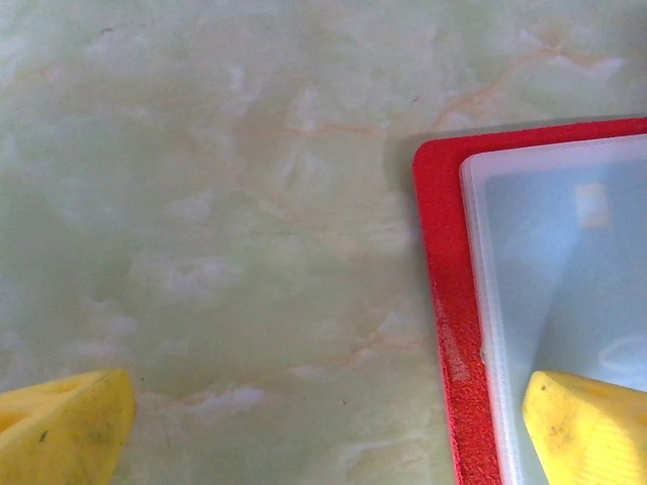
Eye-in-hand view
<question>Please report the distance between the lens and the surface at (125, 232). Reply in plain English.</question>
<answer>Depth: 3.9 inches.</answer>
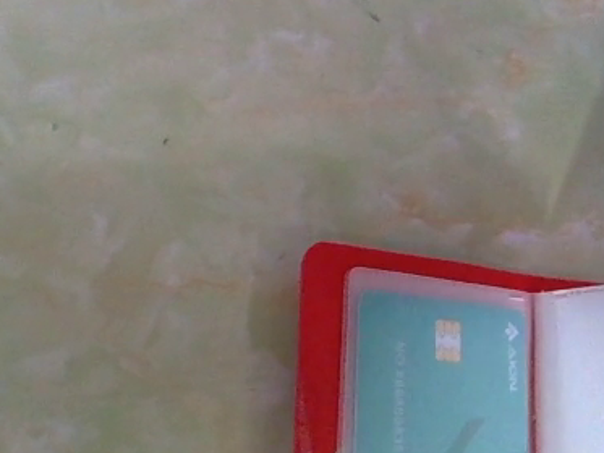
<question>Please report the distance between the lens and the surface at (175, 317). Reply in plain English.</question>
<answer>Depth: 6.3 inches.</answer>
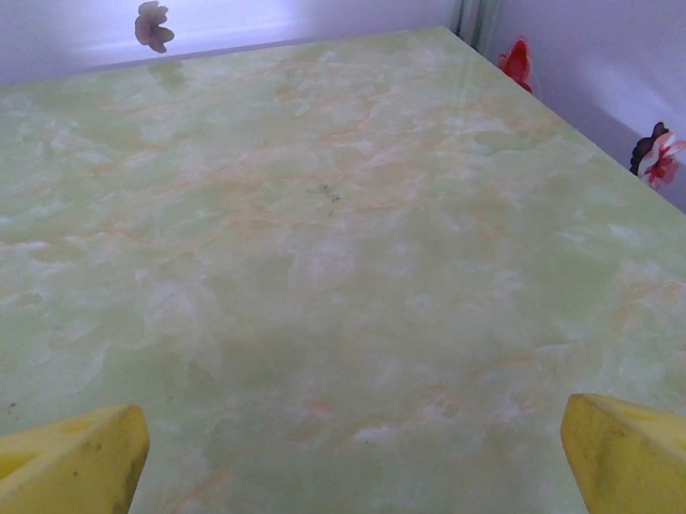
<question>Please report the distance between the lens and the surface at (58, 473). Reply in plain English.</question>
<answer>Depth: 2.7 inches.</answer>
